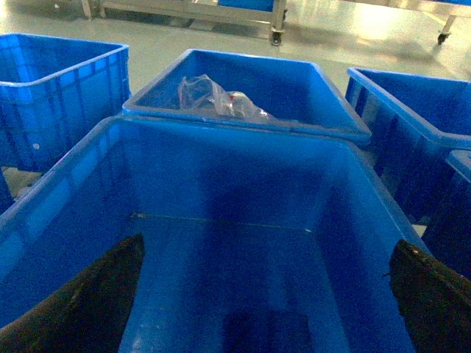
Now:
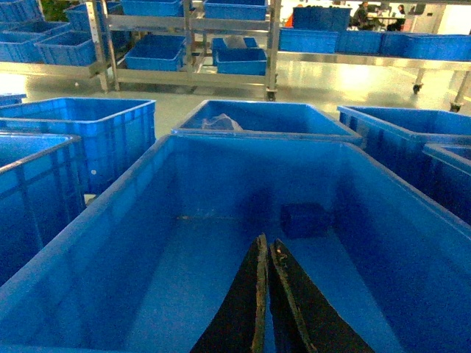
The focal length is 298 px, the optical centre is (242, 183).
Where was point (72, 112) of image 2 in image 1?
[28, 53]
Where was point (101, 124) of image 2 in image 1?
[39, 87]
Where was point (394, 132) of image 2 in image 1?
[413, 123]
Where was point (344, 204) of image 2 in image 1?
[335, 223]
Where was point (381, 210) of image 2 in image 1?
[379, 264]
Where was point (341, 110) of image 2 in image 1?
[351, 74]
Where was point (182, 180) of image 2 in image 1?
[136, 173]
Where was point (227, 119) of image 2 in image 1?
[209, 81]
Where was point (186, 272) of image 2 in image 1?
hidden
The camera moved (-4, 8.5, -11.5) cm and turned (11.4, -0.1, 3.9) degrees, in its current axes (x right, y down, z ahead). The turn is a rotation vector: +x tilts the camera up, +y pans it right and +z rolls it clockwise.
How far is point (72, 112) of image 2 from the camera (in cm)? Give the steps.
Match in image 1: (28, 53)
Lens distortion: small
Corrected for the turn = (28, 53) rotated by (-11.4, 0.1, -3.9) degrees = (35, 132)
Disparity in x = 35 - 72 = -37 px
Pixels from centre = 35 - 242 = -207 px
Depth = (focal length * move right - pixels from centre * move ahead) / disparity = (298 * (-4) - (-207) * (-11.5)) / (-37) = (-1192 - 2380.5) / (-37) = -3572.5 / (-37) = 96.6 cm
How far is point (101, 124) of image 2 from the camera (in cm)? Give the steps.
Match in image 1: (39, 87)
Lens distortion: small
Corrected for the turn = (39, 87) rotated by (-11.4, 0.1, -3.9) degrees = (44, 163)
Disparity in x = 44 - 101 = -57 px
Pixels from centre = 44 - 242 = -198 px
Depth = (focal length * move right - pixels from centre * move ahead) / disparity = (298 * (-4) - (-198) * (-11.5)) / (-57) = (-1192 - 2277) / (-57) = -3469 / (-57) = 60.9 cm
